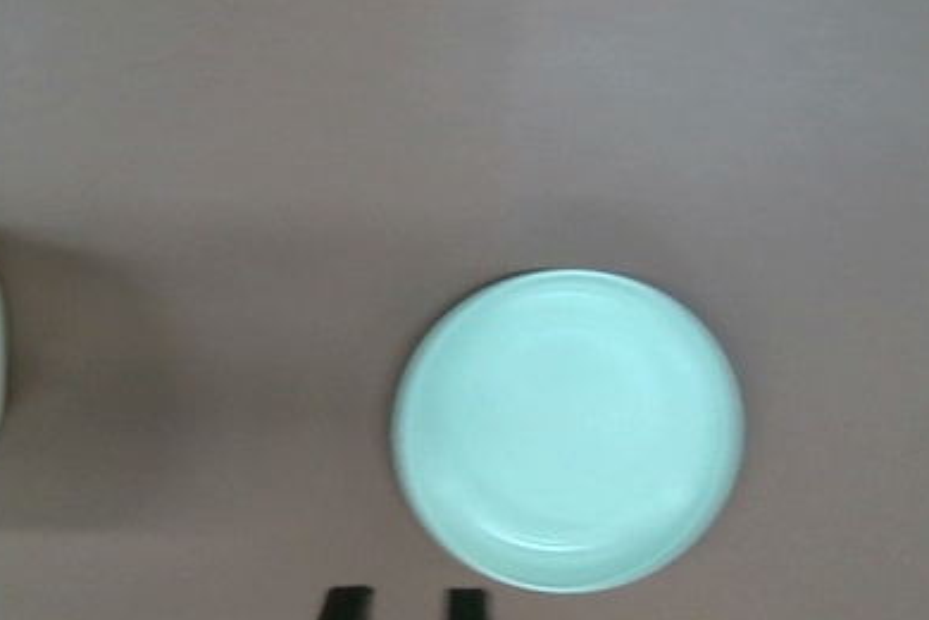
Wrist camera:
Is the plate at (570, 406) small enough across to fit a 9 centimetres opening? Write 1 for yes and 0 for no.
0
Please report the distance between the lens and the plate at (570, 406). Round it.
The plate at (570, 406) sits about 22 inches away.
